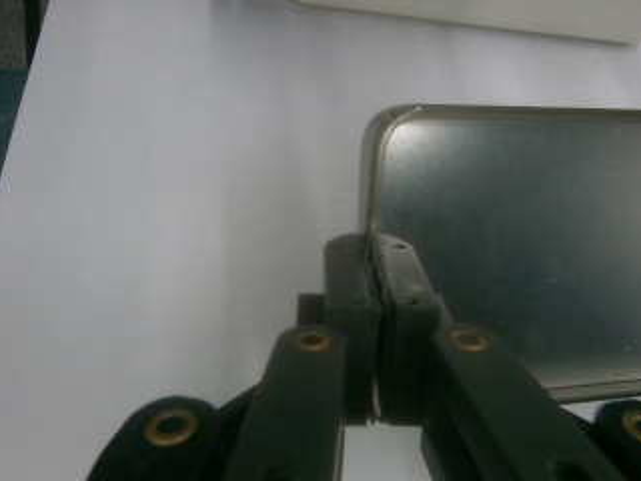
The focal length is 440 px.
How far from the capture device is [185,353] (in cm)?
16.8

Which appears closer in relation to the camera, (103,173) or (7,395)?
(7,395)

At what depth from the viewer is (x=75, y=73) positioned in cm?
21.1

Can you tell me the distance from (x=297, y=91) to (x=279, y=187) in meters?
0.060

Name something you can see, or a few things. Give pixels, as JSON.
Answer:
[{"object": "case", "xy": [551, 231]}]

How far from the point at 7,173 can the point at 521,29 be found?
0.297m

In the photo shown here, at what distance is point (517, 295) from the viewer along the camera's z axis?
0.108 metres

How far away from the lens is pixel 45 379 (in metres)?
0.156

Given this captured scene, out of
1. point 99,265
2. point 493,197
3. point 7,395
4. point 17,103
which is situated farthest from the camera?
point 17,103

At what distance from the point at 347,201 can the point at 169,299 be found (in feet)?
0.300

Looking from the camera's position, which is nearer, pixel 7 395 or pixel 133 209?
pixel 7 395

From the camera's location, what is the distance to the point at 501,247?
0.102 meters

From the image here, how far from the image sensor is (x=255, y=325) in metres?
0.177

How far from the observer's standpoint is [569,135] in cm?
9.4

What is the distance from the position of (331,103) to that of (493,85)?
10.4 centimetres

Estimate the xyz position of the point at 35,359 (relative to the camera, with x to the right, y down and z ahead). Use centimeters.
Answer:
(-10.4, 4.3, 15.8)

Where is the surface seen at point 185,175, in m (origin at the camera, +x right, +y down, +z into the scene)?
(-0.062, -0.030, 0.199)

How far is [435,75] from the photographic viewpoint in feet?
0.832
